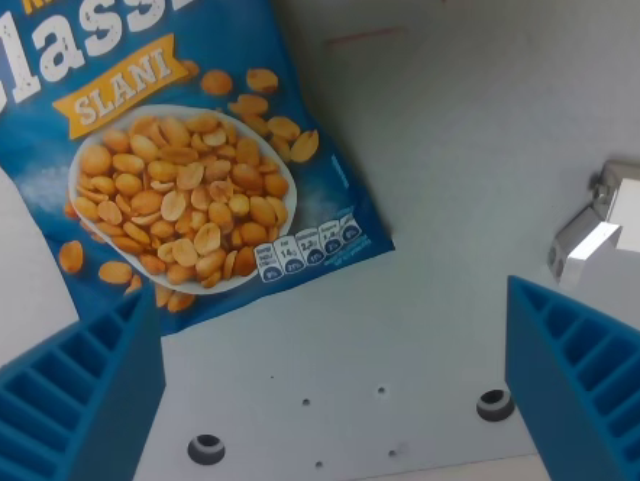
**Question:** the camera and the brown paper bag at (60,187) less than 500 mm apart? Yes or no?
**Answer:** I don't see the brown paper bag anywhere in the frame.

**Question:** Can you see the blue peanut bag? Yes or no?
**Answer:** yes

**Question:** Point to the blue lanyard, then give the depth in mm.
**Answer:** The camera can't see the blue lanyard from here.

